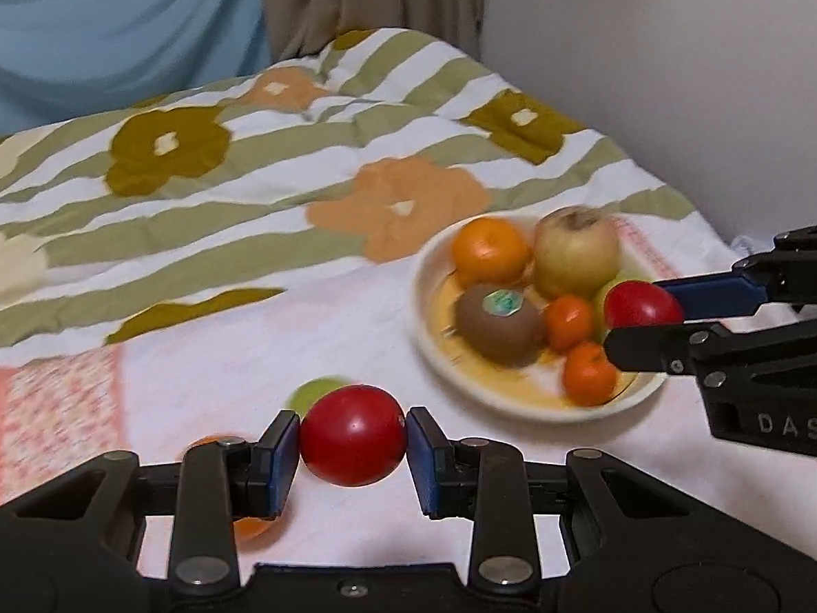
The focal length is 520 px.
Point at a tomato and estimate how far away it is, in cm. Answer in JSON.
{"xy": [353, 431], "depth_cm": 13.9}
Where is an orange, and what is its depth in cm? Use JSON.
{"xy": [490, 252], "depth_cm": 36.0}
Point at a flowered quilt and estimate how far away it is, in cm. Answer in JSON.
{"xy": [100, 229], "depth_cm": 76.2}
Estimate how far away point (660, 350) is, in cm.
15.5
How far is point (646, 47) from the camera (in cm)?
86.8
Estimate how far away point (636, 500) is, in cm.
8.3
